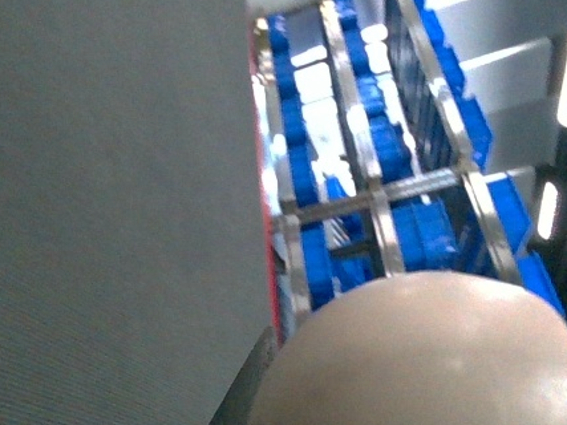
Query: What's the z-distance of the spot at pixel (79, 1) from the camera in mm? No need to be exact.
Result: The picture puts the spot at pixel (79, 1) at a depth of 388 millimeters.
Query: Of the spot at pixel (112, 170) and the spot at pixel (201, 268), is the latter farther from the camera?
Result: yes
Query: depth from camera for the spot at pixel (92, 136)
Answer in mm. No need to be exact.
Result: Relative to the camera, the spot at pixel (92, 136) sits at a depth of 354 millimeters.
